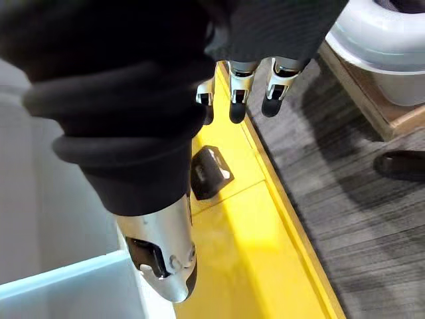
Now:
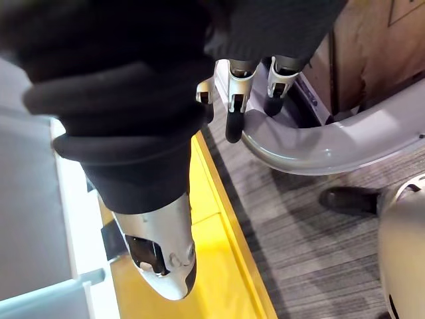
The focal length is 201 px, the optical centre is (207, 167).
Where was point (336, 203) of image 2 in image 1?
[393, 169]
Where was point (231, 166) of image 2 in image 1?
[270, 138]
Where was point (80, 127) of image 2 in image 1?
on the gripper
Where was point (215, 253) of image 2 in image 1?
[262, 219]
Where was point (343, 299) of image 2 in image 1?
[398, 269]
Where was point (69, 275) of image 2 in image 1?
[117, 244]
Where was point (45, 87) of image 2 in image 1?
on the gripper
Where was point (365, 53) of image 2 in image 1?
out of view
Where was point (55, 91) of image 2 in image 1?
on the gripper
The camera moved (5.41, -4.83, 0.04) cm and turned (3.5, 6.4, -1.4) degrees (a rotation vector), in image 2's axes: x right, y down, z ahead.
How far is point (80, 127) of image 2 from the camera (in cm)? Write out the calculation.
Same point in image 1: it moves with the camera, so can't triangulate
Depth by eye ≈ 5.4 cm
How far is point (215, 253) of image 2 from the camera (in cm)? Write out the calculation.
Same point in image 1: (262, 219)
Lens distortion: small
With the camera's turn undone = (262, 219) rotated by (-3.5, -6.4, 1.4) degrees = (238, 232)
Parallax in x = 238 − 215 = 23 px
Pixels from centre = 238 − 207 = 31 px
Depth = (focal length × move right − pixels from centre × move ahead) / parallax = (201 × 5.41 − 31 × 0.04) / 23 = (1087.41 − 1.24) / 23 = 1086.17 / 23 = 47.2 cm
